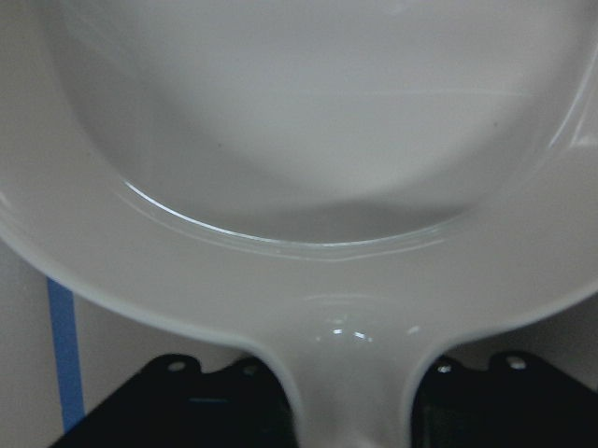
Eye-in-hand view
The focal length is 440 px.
Along the camera's viewing axis, pixel (152,352) is 17.8 centimeters out.
The vector from pixel (571,424) to pixel (234,320) has a length of 9.1 centimeters.
From the camera's viewpoint, the farther of pixel (113,253) and pixel (550,161) is pixel (550,161).
Straight-line distance, pixel (195,118) to pixel (152,352): 9.6 centimeters.
